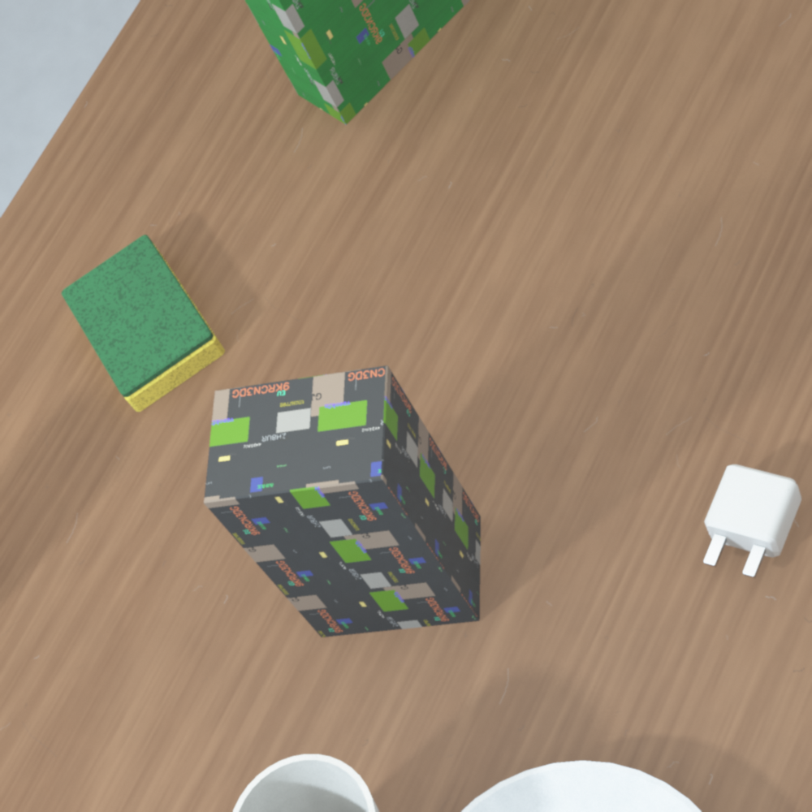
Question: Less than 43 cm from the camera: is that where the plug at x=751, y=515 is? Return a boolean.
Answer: false

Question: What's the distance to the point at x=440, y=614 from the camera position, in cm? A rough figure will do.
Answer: It's roughly 100 cm from the lens.

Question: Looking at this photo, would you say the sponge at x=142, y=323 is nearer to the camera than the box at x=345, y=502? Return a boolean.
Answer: false

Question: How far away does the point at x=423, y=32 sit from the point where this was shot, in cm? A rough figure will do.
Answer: Maybe 123 cm.

